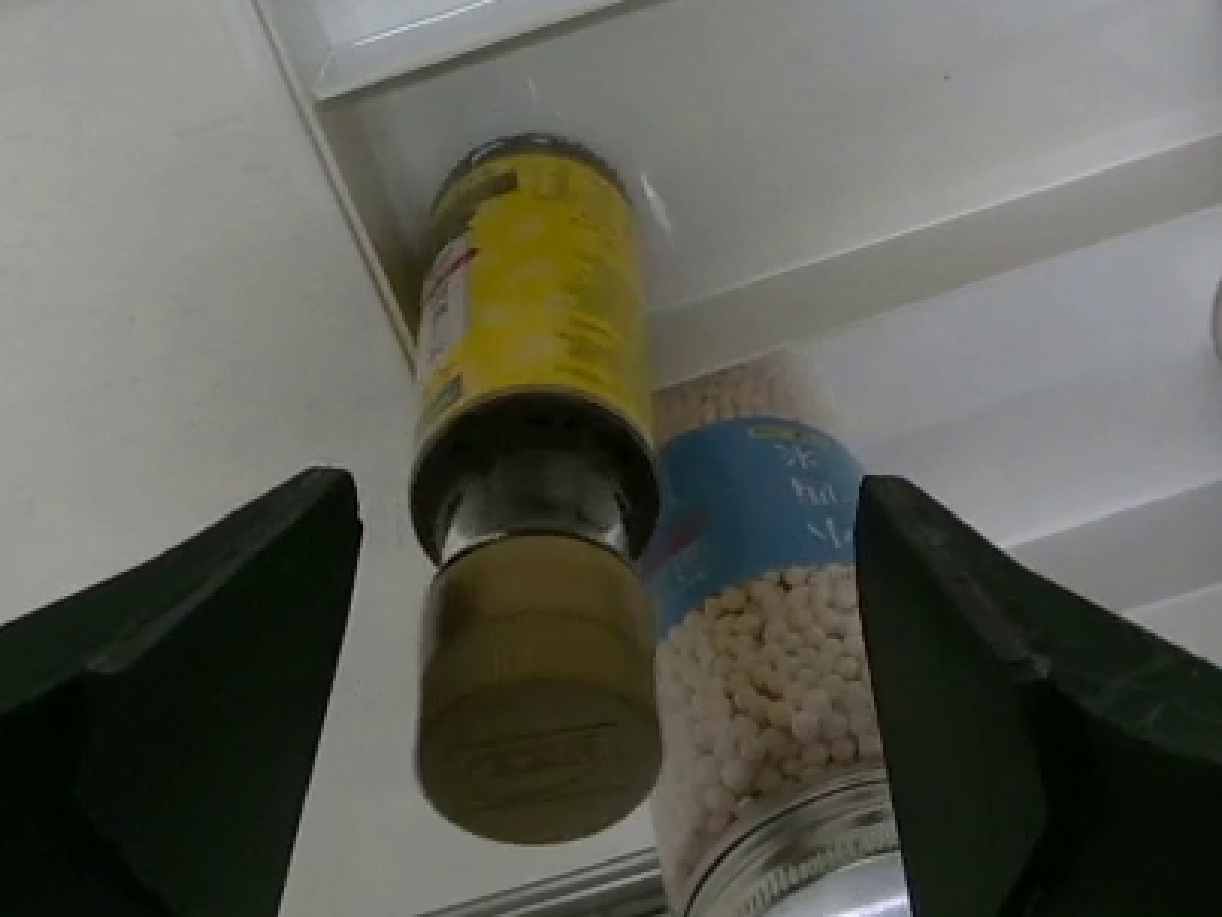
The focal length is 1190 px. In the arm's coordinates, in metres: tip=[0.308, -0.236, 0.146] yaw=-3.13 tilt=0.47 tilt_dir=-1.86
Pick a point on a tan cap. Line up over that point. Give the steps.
Tan cap: pixel (539, 718)
Going straight down, the gripper lands at: (600, 499)
Error right in the picture ≈ -0.009 m
Error up in the picture ≈ -0.010 m
Picture right, in the arm's axes = (cos(yaw), sin(yaw)) = (cos(-3.13), sin(-3.13)) = (-1.000, -0.012)
Picture up, in the arm's axes = (-sin(yaw), cos(yaw)) = (0.012, -1.000)
Move = error right × picture right + error up × picture up = -0.009 × (-1.000, -0.012) + (-0.010) × (0.012, -1.000) = (0.009, 0.010) m
New position = tip + move = (0.308, -0.236) + (0.009, 0.010) = (0.317, -0.226) m
Length of the move = √(0.009² + 0.010²) = 0.013 m
Lined up to begin with (within 0.02 m)? 0.013 < 0.02, so yes
